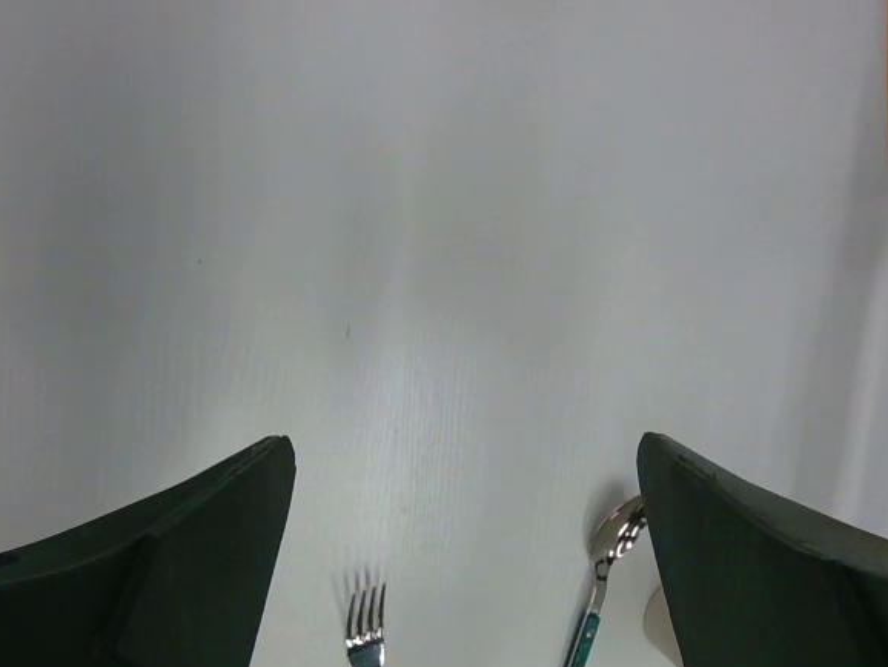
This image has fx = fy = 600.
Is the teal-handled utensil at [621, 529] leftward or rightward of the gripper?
Right
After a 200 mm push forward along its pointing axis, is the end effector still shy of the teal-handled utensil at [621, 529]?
No
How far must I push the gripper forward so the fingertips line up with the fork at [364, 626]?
Around 1.4 in
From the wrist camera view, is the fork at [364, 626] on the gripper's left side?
Yes
